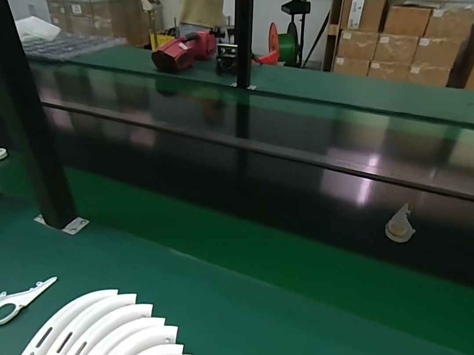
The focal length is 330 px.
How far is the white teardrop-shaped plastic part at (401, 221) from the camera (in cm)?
62.8
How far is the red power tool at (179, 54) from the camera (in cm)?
153.1
